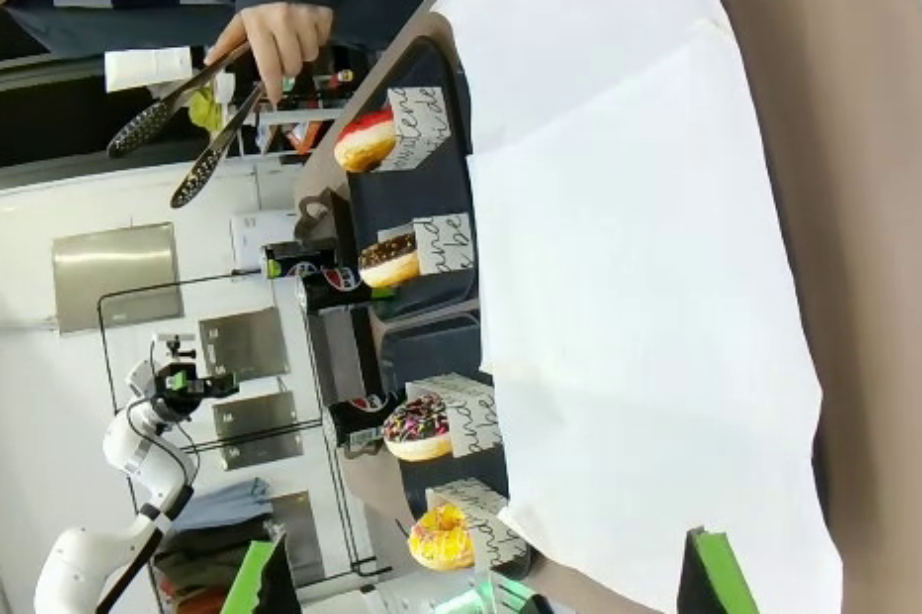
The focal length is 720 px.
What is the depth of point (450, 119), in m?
0.642
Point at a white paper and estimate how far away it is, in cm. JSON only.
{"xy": [446, 238], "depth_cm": 65.0}
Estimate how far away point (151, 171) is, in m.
4.139
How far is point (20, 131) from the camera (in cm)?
371.5
